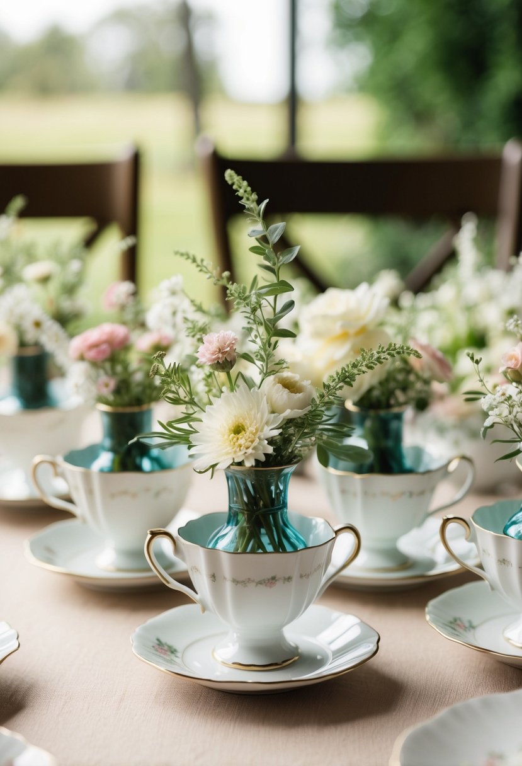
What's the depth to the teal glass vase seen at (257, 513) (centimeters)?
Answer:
76.8 cm
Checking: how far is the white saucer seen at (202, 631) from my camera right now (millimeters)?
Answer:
808 mm
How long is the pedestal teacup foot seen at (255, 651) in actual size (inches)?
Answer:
2.0 in
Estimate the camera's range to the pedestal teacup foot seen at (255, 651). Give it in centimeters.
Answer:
77.4 cm
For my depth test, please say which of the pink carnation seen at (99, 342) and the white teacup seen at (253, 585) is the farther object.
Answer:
the pink carnation
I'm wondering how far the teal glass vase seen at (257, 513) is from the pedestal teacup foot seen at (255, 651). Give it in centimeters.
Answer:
8.3 cm
